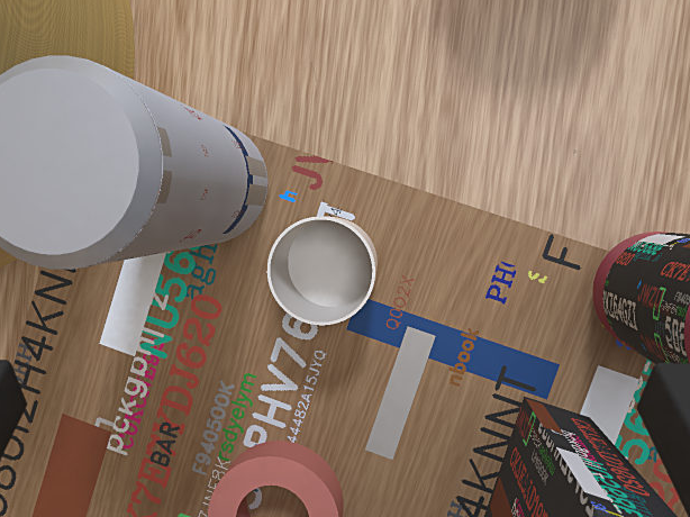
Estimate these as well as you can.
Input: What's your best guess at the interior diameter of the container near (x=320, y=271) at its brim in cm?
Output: 3.9 centimeters
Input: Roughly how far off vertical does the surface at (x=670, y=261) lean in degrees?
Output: 0°
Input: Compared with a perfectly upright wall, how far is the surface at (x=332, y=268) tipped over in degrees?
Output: 90°
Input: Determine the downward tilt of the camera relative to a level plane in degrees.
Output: 83°
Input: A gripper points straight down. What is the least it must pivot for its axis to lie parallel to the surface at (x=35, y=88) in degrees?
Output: 90°
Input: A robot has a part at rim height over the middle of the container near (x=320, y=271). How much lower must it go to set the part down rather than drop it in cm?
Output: 3.5 centimeters
